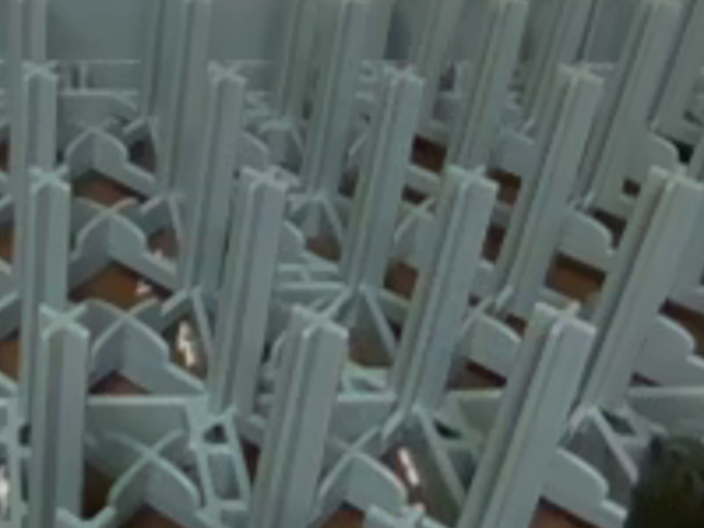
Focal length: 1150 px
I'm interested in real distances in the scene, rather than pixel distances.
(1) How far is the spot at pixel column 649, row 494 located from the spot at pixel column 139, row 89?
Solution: I'd say 15.4 inches.
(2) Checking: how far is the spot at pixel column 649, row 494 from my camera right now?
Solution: Roughly 3.8 inches.
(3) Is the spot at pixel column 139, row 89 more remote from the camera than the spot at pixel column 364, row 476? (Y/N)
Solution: Y
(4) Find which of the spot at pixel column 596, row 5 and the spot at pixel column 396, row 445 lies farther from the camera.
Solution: My answer is the spot at pixel column 596, row 5.
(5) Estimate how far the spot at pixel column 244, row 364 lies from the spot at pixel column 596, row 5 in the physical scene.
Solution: It's about 10.6 inches.
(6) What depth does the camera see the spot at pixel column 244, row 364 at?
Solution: Roughly 12.7 inches.
